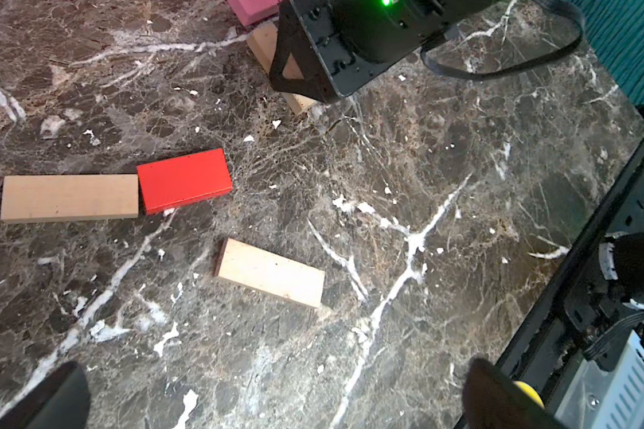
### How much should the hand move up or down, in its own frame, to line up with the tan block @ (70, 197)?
3.7 centimetres down

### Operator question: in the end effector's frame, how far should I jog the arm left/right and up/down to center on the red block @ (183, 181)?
6.0 centimetres to the left, 4.1 centimetres down

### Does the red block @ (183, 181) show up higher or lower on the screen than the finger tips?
higher

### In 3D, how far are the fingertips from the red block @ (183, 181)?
18.2 centimetres

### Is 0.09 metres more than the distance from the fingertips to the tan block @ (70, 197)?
no

